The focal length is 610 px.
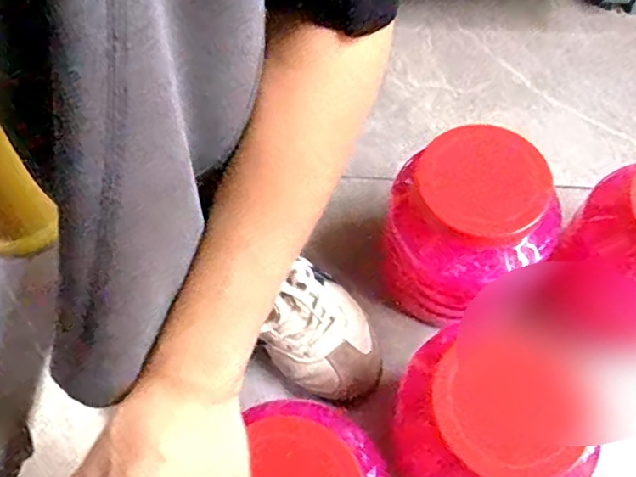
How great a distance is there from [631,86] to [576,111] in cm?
6.8

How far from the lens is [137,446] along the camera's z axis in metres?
0.318

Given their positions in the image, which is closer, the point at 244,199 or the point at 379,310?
the point at 244,199

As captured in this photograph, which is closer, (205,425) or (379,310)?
(205,425)

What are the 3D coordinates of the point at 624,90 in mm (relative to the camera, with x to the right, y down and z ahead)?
(326, -158, 648)

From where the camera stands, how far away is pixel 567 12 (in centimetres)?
70.1

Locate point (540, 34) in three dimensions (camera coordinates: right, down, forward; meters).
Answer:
(0.251, -0.230, 0.686)

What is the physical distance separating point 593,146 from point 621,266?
0.209 m

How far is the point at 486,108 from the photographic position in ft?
2.094

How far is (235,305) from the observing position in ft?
1.047

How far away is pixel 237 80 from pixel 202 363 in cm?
14.8

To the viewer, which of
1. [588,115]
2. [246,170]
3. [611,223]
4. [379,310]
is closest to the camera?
[246,170]

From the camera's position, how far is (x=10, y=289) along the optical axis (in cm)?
57.4

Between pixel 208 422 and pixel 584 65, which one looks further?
pixel 584 65

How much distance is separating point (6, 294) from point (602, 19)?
0.693 m

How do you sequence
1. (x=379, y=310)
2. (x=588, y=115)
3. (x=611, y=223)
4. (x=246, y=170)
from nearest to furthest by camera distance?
(x=246, y=170) < (x=611, y=223) < (x=379, y=310) < (x=588, y=115)

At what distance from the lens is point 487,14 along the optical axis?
27.47 inches

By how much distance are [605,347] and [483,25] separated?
1.292 feet

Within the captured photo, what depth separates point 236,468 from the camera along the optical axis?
0.333 m

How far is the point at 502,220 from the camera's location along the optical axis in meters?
0.420

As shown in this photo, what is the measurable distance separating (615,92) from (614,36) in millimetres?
69

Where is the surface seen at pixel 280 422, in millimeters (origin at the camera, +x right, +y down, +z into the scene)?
(-22, 110, 365)

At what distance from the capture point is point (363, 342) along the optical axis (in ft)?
1.652
